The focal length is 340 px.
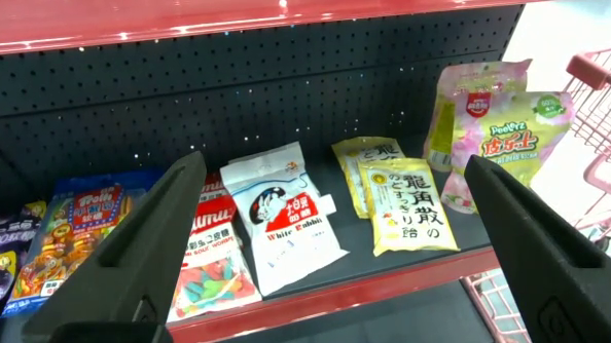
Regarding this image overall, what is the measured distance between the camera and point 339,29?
0.550 meters

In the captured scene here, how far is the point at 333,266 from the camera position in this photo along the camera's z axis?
49.9 centimetres

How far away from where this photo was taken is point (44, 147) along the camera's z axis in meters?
0.556

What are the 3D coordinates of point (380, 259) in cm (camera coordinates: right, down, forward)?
(11.4, 13.4, 50.8)

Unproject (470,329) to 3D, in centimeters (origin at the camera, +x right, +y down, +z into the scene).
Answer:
(41.3, 39.4, 82.1)

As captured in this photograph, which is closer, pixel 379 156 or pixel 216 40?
pixel 216 40

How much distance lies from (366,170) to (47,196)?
0.566 metres

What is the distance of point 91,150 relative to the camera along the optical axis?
0.576 metres

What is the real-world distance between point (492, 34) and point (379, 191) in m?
0.365

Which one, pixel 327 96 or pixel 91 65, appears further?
pixel 327 96

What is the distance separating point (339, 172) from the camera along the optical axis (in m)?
0.639

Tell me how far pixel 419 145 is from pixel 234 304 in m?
0.469

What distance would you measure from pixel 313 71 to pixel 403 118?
0.749 feet

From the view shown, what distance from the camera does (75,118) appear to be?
538 millimetres

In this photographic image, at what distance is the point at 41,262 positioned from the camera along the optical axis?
47.7 centimetres

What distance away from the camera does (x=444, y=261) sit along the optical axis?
0.513 meters

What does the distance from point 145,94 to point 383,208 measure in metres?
0.421

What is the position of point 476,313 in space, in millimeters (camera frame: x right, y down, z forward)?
(440, 366, 845)

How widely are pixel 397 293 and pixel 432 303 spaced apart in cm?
42.2

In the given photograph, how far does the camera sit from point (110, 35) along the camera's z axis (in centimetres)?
17.5

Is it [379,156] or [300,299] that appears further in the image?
[379,156]
